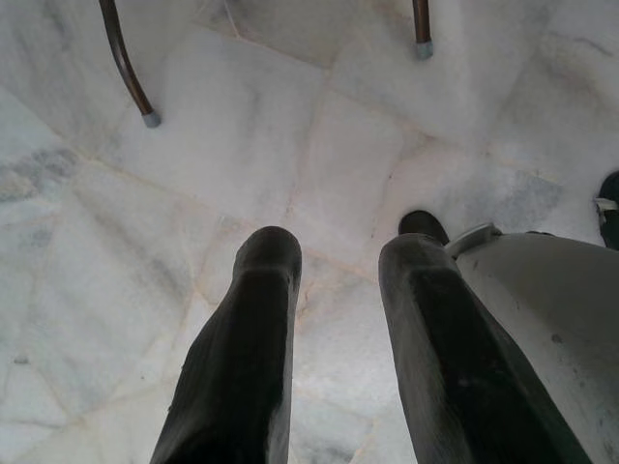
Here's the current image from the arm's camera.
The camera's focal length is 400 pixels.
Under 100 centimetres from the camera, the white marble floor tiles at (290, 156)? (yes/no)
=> Yes.
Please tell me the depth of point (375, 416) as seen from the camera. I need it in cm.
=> Roughly 64.1 centimetres.
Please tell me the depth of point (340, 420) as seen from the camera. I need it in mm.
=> Roughly 651 millimetres.
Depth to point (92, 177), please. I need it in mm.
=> Roughly 691 millimetres.
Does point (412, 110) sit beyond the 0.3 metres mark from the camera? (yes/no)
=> Yes.
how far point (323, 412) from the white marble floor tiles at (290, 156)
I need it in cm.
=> Roughly 42.9 centimetres.
